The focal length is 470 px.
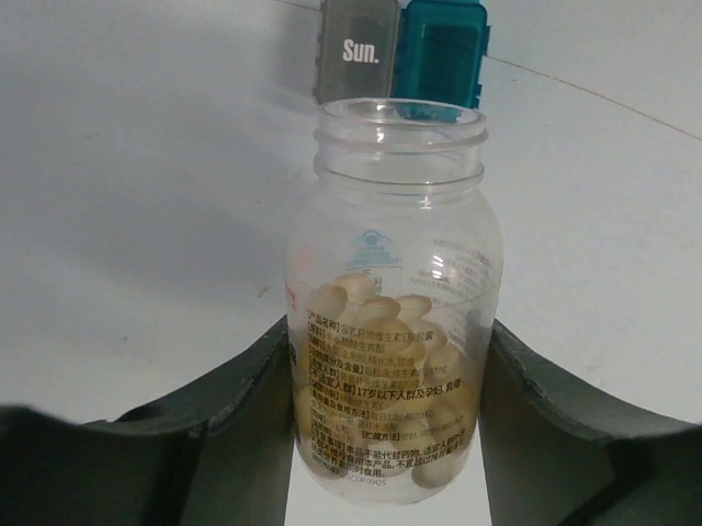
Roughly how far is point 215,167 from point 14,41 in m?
0.111

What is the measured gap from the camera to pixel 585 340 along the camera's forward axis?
0.182m

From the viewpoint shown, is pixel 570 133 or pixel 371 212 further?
pixel 570 133

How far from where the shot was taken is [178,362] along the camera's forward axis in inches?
9.56

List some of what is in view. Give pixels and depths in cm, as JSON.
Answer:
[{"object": "container", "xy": [405, 53], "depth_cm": 16.3}]

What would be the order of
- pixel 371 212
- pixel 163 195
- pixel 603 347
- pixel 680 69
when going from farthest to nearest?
pixel 163 195 > pixel 603 347 > pixel 680 69 > pixel 371 212

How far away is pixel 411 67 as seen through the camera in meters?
0.164

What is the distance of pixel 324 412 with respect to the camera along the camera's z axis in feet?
0.353

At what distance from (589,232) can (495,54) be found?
0.076 m

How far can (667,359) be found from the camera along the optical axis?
0.174m

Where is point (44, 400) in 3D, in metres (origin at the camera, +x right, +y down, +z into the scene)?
(-0.167, 0.076, 0.275)

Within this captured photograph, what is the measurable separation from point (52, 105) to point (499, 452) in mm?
242

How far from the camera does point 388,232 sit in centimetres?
9.2

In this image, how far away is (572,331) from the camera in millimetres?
183

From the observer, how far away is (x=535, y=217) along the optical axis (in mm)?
178

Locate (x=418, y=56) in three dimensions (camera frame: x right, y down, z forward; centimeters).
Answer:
(2.4, -7.3, 16.4)

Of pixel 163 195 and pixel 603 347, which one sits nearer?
pixel 603 347

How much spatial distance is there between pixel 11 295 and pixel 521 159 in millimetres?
264
